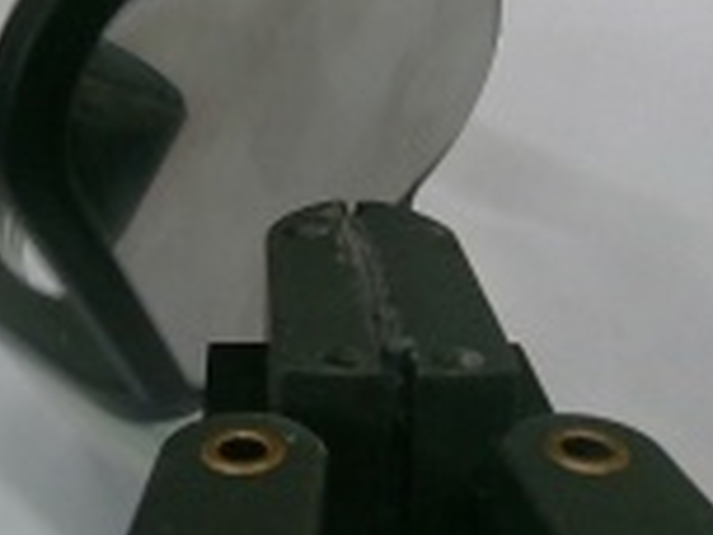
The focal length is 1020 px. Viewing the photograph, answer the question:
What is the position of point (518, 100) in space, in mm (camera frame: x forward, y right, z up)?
(275, 42, 45)

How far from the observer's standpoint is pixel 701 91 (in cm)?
26.4

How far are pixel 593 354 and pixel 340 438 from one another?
0.512ft

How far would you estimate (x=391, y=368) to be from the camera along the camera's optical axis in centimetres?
8.4

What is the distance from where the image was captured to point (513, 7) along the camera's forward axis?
29.5cm

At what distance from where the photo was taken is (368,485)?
83 mm

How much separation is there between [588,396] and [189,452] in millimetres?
164

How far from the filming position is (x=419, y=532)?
8.3 cm

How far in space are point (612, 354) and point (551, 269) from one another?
0.085 feet

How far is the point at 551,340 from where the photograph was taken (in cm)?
23.3

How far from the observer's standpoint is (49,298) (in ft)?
0.534

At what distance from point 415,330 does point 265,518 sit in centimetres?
2.8

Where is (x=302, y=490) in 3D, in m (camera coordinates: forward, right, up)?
(0.069, -0.004, -0.015)

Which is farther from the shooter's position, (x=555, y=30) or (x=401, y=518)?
(x=555, y=30)

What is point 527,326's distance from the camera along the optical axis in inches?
9.31

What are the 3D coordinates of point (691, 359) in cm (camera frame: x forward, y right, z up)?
(22.4, 7.1, -1.9)

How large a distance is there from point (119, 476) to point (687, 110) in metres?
0.165

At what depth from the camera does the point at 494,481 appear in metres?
0.076
